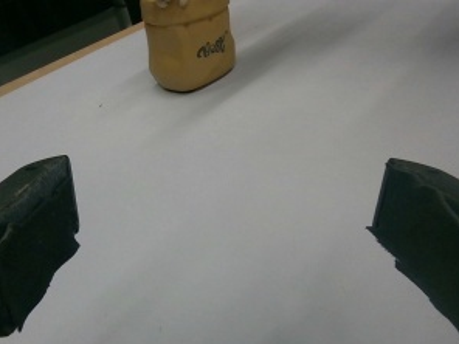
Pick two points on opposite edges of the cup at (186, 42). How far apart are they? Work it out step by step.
True span ≈ 7.8 cm
Edges: (148, 48), (232, 36)
Span in pixels = √((232 − 148)² + (48 − 36)²) = 85 px
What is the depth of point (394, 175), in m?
0.09
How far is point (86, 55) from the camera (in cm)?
45.8
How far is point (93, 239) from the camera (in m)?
0.20
